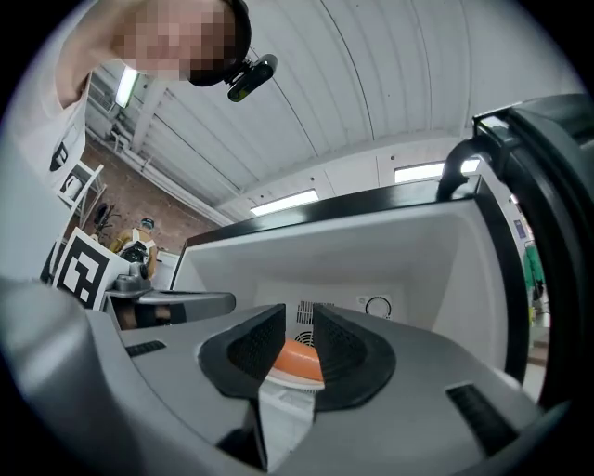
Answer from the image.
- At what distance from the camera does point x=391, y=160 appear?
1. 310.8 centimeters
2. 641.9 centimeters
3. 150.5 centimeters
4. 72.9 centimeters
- 3
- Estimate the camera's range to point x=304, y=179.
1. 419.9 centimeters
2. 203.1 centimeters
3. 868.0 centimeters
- 2
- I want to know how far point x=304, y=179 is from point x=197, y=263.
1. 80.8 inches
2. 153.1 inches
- 1
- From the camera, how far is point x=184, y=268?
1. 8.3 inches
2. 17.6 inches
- 1
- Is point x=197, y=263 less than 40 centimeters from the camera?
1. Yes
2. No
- 1
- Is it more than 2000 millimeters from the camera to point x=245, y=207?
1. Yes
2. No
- 1
